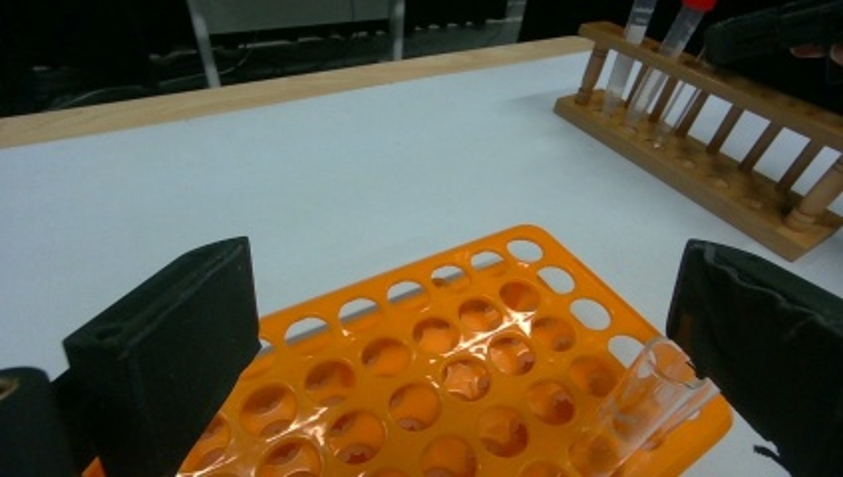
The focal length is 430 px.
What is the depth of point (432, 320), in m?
0.18
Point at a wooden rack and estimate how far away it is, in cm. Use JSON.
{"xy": [788, 221], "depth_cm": 30.5}
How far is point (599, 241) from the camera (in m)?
0.30
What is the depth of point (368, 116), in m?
0.40
